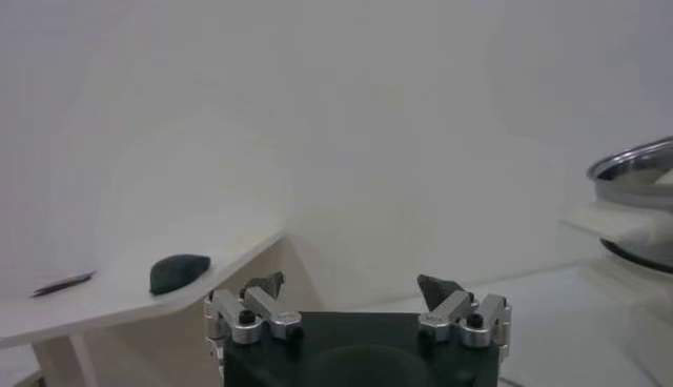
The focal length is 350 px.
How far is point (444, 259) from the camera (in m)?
0.680
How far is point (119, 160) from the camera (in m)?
0.777
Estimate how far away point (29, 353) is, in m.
1.008
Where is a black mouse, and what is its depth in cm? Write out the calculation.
Position in the image: (176, 270)
Endpoints: (150, 280), (209, 260)
Size in the image = √((209 − 150)² + (280 − 260)²) = 62 px
Physical size ≈ 8.5 cm
Depth = focal length × physical size ÷ size in the image = 350 × 8.5 ÷ 62 = 48.0 cm
